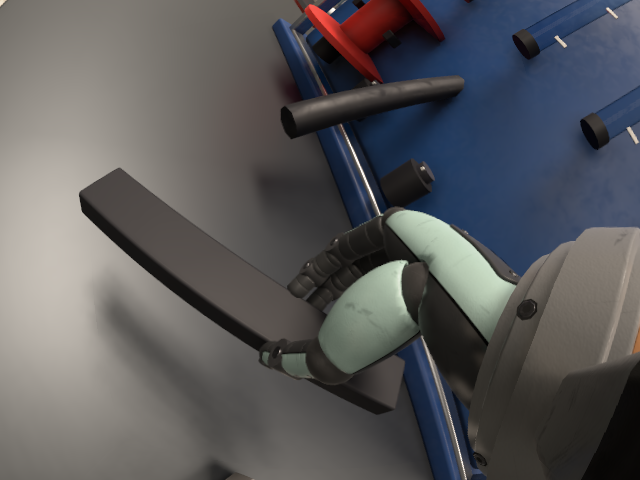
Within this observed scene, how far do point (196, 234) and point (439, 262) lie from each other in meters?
0.128

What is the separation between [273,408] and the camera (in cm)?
28.6

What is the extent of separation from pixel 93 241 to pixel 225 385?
19.4cm

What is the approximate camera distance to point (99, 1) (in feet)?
0.996

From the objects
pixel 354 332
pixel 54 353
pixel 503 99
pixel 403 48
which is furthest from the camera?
pixel 403 48

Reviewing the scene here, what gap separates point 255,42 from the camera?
655 mm

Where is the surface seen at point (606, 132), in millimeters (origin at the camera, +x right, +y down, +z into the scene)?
(435, -163, 267)

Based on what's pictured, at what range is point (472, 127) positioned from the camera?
1.560 feet

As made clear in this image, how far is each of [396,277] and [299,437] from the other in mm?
309

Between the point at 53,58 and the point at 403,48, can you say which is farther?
the point at 403,48

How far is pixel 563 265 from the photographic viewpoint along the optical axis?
0.117ft

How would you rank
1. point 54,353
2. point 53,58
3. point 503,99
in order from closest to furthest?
point 54,353
point 53,58
point 503,99

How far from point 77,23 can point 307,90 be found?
1.780 ft

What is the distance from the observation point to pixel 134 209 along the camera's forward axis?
141 millimetres

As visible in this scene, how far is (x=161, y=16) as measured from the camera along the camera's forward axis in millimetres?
418

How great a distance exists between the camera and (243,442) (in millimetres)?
241

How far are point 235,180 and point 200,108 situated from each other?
0.142 meters

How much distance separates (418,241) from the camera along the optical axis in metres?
0.086

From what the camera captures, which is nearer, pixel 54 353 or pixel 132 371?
pixel 54 353

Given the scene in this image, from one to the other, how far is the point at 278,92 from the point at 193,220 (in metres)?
0.433

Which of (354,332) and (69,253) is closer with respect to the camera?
(354,332)

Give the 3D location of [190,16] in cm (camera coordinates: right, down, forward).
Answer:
(-30.2, -52.1, 49.2)

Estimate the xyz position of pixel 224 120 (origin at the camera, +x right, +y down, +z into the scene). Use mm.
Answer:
(-157, -196, 434)
